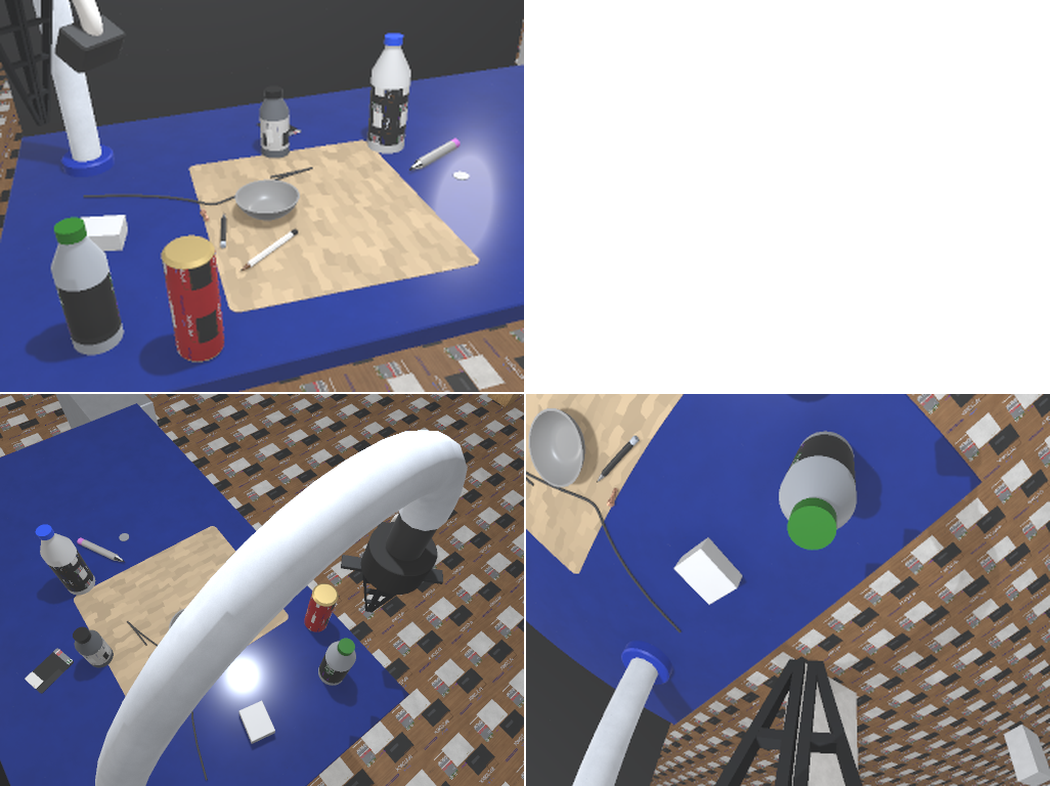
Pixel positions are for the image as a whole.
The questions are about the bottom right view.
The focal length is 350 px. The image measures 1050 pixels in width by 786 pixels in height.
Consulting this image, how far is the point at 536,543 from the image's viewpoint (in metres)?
0.46

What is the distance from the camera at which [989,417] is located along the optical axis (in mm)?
906

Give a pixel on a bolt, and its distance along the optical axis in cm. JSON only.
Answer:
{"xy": [612, 497], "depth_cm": 38.3}

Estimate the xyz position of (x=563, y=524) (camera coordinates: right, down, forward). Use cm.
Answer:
(-32.4, -8.1, 42.9)

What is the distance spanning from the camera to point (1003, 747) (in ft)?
7.07

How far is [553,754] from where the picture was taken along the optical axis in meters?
0.55

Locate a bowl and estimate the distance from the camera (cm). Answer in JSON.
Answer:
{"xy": [556, 446], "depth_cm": 35.4}

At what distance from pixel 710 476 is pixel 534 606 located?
0.47 m

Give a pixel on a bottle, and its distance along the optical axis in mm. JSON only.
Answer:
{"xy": [818, 490], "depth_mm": 217}

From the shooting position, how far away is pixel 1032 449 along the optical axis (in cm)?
93.4

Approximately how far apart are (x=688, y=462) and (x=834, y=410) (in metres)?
0.16

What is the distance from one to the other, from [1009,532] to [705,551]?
3.975 ft

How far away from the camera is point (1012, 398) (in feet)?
2.78

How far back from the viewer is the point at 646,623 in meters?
0.52

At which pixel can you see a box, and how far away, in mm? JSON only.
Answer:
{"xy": [709, 571], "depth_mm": 401}

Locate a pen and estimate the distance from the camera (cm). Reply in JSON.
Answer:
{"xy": [618, 457], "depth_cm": 34.9}

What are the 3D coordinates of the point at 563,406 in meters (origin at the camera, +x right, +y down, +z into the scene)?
(-0.282, -0.205, 0.326)

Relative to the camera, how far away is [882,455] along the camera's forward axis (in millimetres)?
318
